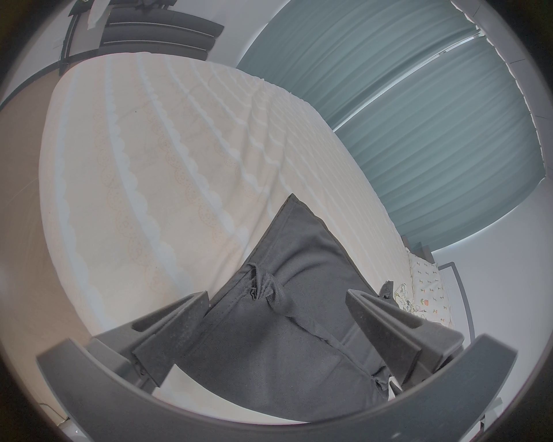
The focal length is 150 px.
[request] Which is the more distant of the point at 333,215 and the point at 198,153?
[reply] The point at 333,215
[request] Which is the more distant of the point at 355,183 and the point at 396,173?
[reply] The point at 396,173
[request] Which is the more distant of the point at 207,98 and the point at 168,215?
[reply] The point at 207,98
